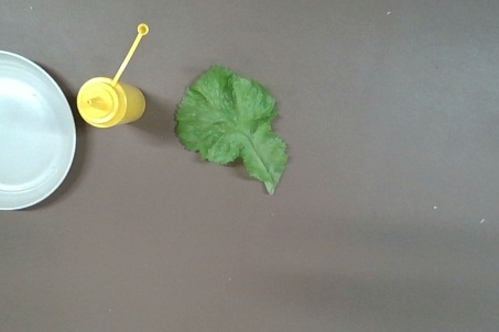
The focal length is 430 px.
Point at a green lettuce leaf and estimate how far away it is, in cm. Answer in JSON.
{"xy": [225, 113], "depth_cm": 52.1}
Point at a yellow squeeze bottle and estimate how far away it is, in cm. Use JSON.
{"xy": [108, 102], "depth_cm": 39.0}
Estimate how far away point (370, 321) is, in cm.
58.3
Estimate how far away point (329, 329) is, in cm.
58.8
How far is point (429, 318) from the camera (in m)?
0.58
